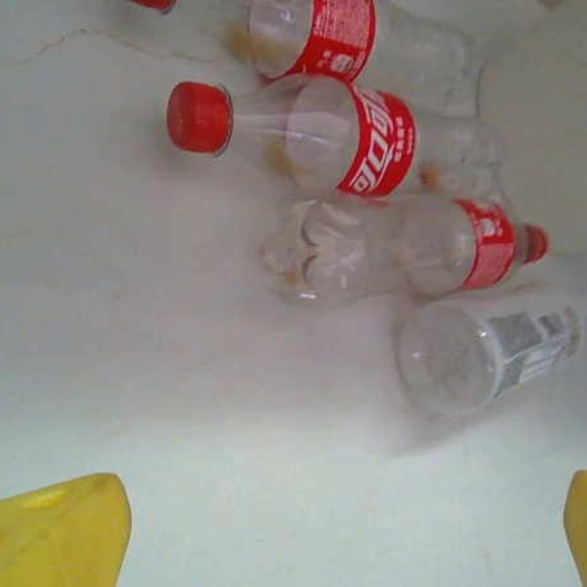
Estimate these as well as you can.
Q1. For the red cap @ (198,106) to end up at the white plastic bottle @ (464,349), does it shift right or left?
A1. right

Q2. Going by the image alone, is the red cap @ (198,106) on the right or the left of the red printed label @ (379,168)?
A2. left

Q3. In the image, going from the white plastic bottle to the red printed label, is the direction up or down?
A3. up

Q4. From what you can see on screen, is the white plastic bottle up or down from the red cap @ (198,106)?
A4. down

